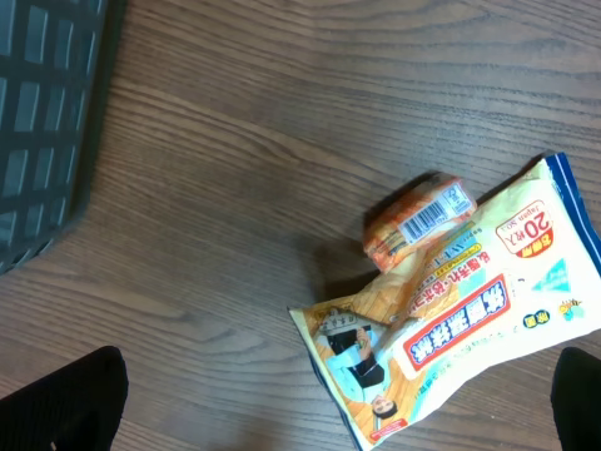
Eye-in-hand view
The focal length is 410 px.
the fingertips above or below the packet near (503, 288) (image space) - below
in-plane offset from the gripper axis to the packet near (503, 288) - right: 11.9 cm; down: 9.0 cm
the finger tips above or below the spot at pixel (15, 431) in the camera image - above
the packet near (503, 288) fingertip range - 22.2 cm
